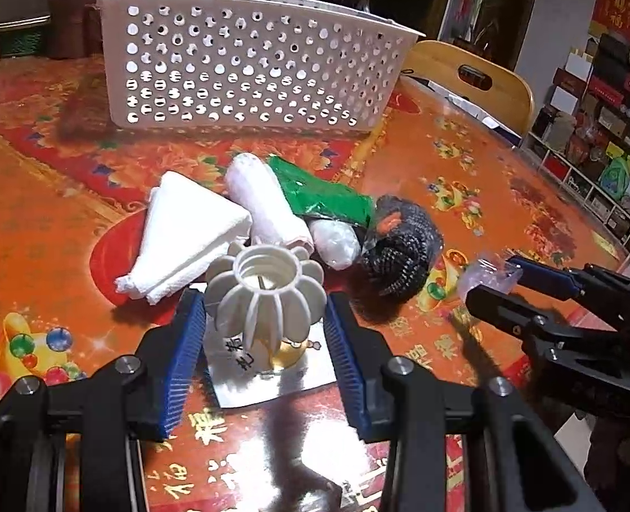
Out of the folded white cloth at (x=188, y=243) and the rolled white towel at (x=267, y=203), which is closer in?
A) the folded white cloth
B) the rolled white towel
A
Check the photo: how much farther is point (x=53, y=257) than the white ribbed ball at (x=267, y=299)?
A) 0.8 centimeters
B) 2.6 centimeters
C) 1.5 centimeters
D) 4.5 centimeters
D
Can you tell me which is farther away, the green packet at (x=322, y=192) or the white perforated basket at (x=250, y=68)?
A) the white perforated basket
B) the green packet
A
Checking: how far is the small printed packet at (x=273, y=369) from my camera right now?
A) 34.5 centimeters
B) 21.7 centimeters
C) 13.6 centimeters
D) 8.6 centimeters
C
